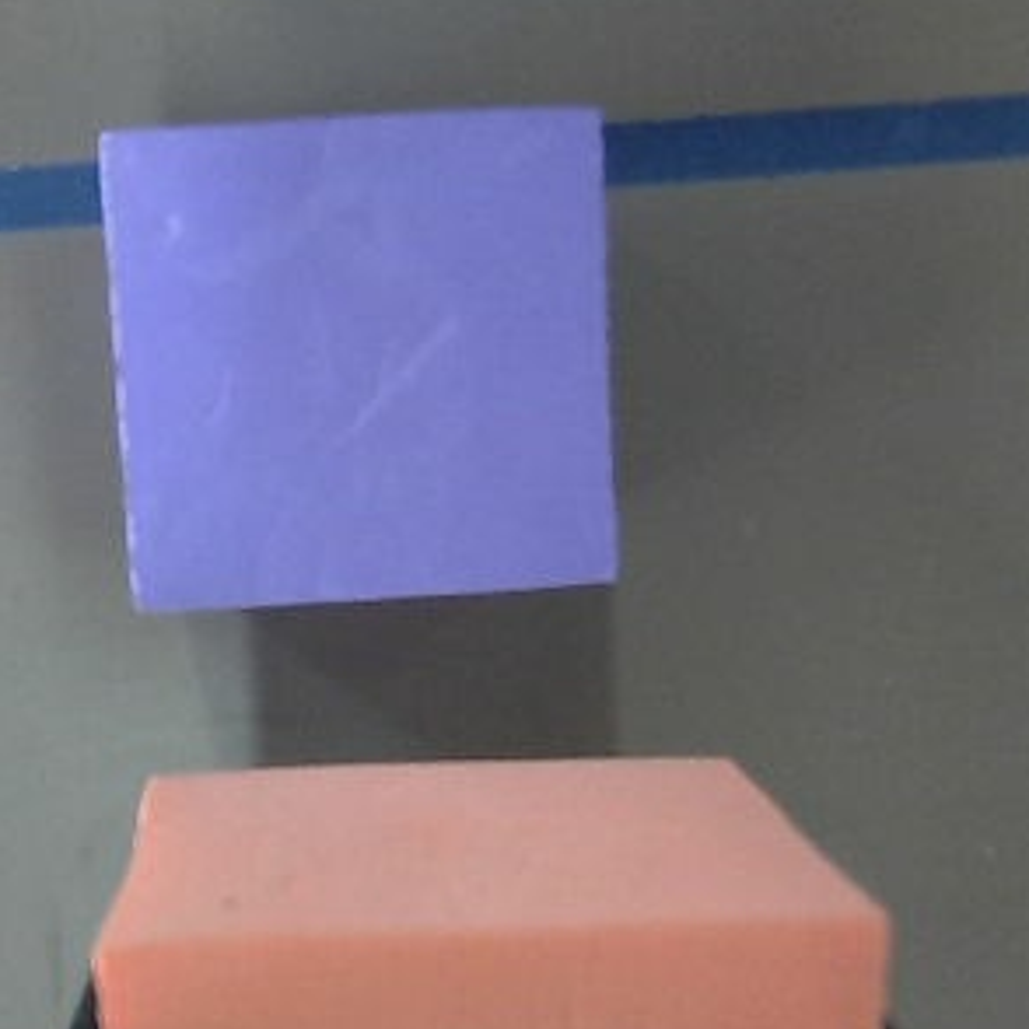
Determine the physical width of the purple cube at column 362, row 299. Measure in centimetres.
Measured across, the purple cube at column 362, row 299 comes to 5.9 centimetres.
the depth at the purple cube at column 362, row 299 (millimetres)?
The purple cube at column 362, row 299 is at a depth of 200 millimetres.
